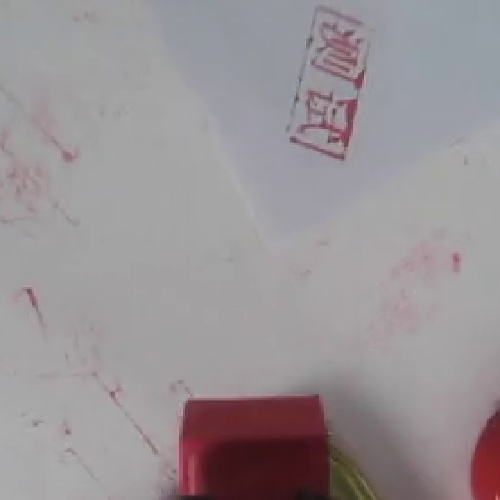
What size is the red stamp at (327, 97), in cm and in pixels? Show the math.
Actual span ≈ 4.0 cm
Edges: (316, 149), (346, 16)
Span in the image = √((346 - 316)² + (149 - 16)²) = 136 px
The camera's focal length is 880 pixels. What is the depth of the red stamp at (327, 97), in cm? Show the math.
Depth = focal length · actual span / span in the image = 880 · 4.0 / 136 = 25.9 cm
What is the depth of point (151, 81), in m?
0.239
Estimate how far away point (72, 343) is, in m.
0.234
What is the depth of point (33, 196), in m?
0.229
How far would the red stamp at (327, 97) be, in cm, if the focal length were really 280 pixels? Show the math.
Depth = focal length · actual span / span in the image = 280 · 4.0 / 136 = 8.2 cm
